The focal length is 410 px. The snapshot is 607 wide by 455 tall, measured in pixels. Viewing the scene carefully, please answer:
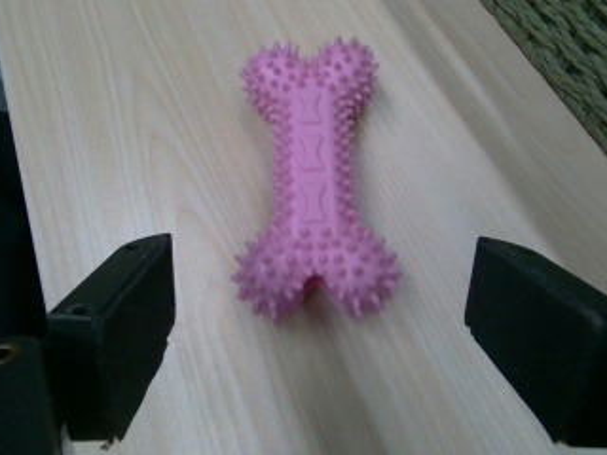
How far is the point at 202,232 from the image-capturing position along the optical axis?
177mm

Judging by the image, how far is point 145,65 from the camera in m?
0.21

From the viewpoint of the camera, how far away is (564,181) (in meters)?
0.18

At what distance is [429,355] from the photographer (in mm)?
155

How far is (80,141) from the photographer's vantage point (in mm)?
197

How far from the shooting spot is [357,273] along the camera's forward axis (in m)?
0.14

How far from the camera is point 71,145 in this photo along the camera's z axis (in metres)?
0.20

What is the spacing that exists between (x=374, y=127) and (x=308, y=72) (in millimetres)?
41

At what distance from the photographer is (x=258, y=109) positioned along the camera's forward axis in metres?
0.18

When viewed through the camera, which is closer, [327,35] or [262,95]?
[262,95]

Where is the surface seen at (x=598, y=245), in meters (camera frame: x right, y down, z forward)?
(0.114, 0.007, 0.166)

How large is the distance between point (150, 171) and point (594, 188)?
19.1 cm

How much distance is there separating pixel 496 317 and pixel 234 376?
3.99 inches

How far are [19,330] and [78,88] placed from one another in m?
0.14

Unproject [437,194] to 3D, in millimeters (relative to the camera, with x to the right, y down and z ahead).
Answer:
(56, -14, 177)

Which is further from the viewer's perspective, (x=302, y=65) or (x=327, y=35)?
(x=327, y=35)

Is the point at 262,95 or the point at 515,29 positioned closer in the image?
the point at 262,95

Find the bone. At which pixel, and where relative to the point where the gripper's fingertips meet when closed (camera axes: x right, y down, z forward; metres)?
(315, 179), offset (0.002, -0.026, 0.039)
